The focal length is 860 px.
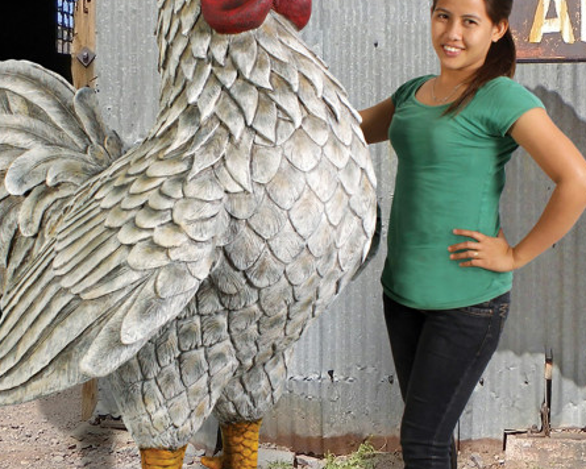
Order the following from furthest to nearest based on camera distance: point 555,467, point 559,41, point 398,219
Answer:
1. point 555,467
2. point 559,41
3. point 398,219

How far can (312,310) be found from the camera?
77.0 inches

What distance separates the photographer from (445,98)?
2.00 m

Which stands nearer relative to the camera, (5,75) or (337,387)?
(5,75)

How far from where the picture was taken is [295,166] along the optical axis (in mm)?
1813

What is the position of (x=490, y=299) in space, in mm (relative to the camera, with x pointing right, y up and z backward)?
(450, -149, -2005)

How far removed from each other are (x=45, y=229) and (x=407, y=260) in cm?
89

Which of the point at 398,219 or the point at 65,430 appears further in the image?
the point at 65,430

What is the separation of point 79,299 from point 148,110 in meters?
1.67

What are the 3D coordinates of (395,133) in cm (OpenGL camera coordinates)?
(24, 24, -208)

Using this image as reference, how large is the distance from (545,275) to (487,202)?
1354mm

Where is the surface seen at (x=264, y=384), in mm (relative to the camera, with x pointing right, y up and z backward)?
(-73, -372, -2137)

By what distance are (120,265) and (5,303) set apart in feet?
1.42

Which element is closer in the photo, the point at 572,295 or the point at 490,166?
the point at 490,166

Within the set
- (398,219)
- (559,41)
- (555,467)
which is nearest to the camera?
(398,219)

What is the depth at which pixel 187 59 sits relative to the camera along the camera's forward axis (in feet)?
6.19

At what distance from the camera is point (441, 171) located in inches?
77.7

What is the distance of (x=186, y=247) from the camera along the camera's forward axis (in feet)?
5.66

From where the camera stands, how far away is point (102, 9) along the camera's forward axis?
333cm

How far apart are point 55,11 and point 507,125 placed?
19.5 ft

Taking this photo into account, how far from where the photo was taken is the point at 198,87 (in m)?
1.86

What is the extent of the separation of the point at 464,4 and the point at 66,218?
1027 millimetres

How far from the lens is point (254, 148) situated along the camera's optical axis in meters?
1.80
